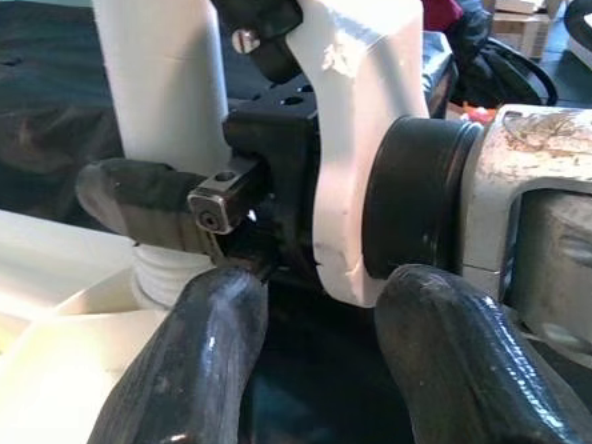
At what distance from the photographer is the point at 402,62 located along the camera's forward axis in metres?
0.124

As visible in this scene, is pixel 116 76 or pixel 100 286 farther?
pixel 100 286

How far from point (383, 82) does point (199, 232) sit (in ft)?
0.180

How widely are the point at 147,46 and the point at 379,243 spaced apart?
0.236 ft

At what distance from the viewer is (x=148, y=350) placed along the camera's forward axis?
0.069 m

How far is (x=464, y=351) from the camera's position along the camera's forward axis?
0.221ft

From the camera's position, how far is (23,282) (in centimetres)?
19.6

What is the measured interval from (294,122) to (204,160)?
36 millimetres

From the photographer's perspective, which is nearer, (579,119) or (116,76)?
(579,119)

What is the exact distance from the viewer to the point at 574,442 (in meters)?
0.056

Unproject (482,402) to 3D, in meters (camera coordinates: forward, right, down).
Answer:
(0.063, 0.022, 0.021)

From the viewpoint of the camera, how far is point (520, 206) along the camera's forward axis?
106 millimetres

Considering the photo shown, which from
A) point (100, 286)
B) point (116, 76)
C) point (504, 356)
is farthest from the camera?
point (100, 286)

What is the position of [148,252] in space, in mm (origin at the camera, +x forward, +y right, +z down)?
(156, -43, 9)

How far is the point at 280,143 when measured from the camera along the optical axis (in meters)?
0.121

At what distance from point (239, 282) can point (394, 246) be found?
44 mm

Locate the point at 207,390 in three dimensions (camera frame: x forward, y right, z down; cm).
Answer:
(6.1, -1.0, 1.9)

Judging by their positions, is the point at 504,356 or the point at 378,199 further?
the point at 378,199

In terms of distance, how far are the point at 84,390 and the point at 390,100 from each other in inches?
5.19

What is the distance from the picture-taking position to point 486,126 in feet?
0.385

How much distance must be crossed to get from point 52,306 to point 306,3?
0.464ft

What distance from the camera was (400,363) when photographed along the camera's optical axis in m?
0.092

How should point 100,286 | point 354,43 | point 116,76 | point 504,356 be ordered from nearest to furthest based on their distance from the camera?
1. point 504,356
2. point 354,43
3. point 116,76
4. point 100,286
